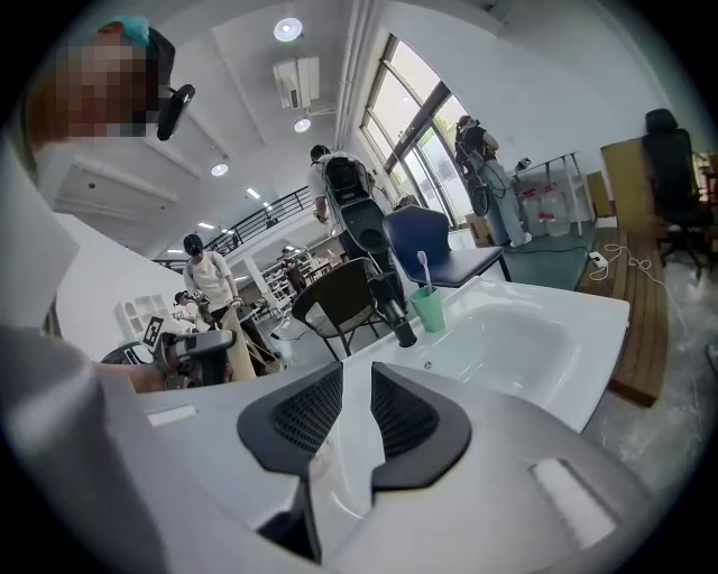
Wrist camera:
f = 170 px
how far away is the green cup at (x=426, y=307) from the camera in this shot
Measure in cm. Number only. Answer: 35.0
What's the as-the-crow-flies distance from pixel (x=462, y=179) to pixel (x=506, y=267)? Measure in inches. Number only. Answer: 119.6
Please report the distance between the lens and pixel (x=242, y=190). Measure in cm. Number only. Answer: 481.1
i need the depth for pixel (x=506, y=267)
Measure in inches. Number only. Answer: 27.4
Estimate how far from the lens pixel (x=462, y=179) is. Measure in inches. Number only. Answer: 106.7
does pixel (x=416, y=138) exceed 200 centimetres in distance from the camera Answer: yep
